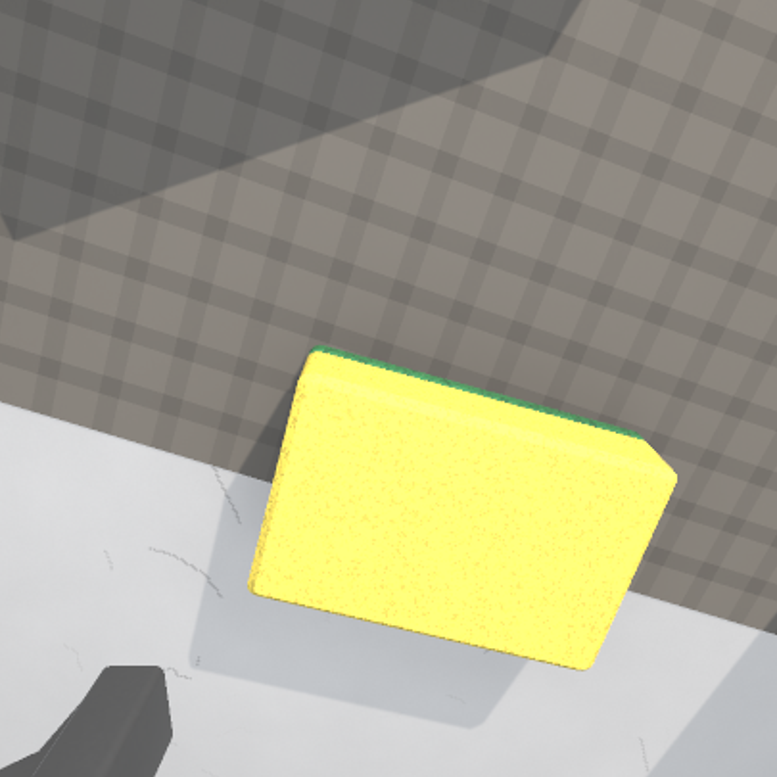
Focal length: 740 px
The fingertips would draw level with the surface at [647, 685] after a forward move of 106 millimeters.
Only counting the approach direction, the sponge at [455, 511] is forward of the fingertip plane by 71 millimeters.
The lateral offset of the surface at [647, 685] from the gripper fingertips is 62 millimeters right.
